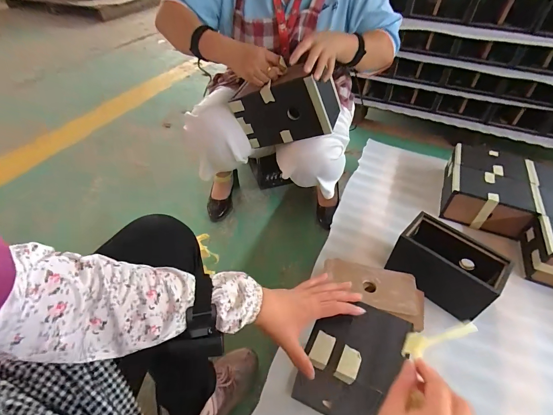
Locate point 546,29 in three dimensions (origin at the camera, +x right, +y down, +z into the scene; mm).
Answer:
(942, -619, 1024)

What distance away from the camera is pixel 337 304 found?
419mm

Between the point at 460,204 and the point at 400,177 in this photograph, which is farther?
the point at 400,177

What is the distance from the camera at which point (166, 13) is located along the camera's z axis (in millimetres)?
717

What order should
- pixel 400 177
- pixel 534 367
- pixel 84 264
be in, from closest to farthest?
pixel 84 264
pixel 534 367
pixel 400 177

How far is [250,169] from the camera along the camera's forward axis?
44.58 inches

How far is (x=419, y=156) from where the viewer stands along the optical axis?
44.13 inches

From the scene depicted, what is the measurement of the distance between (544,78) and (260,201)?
3.891 ft

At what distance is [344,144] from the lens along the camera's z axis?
74.4 centimetres

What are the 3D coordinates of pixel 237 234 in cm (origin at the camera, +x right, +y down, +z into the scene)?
(-13.3, 9.4, 103.0)

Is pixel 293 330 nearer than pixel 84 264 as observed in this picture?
No

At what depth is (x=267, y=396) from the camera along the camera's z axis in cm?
52.4

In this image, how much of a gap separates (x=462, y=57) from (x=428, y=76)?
0.138 meters

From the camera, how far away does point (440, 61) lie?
4.062ft

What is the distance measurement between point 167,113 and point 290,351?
1.357 m

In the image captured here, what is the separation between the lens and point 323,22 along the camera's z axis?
77.3cm

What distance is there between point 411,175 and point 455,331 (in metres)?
0.811

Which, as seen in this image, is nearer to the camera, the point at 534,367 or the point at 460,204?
the point at 534,367

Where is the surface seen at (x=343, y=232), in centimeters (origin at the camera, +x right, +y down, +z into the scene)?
(19.0, 7.1, 83.6)

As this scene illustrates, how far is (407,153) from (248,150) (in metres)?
0.661

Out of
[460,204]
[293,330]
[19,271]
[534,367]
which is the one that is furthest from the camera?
[460,204]

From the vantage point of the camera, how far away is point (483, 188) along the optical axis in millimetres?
838

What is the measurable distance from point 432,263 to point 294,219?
0.521 meters
